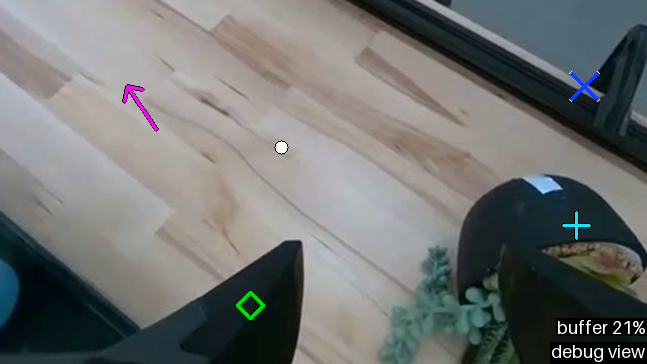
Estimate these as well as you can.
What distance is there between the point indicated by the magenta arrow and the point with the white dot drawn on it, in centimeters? 14.2 cm
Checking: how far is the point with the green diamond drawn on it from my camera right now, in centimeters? 7.5 cm
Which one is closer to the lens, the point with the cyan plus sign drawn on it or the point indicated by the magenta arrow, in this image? the point with the cyan plus sign drawn on it
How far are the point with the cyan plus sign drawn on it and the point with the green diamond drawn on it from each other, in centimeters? 20.3 cm
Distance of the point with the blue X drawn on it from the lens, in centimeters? 36.6 cm
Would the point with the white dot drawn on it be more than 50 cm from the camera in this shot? no
